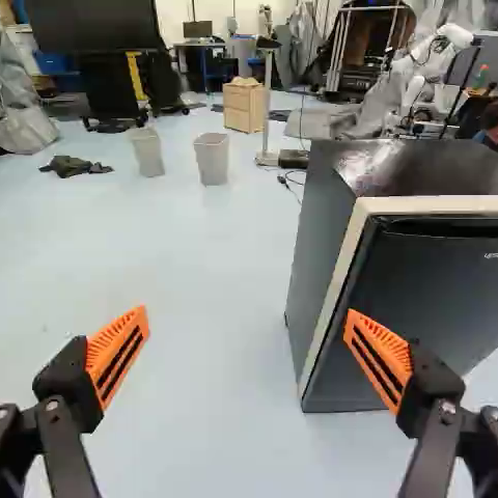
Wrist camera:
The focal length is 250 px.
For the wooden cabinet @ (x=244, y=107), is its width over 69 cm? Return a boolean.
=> false
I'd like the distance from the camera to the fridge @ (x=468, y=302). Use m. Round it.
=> 0.47 m
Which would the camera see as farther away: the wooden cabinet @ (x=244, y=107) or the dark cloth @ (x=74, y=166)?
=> the wooden cabinet
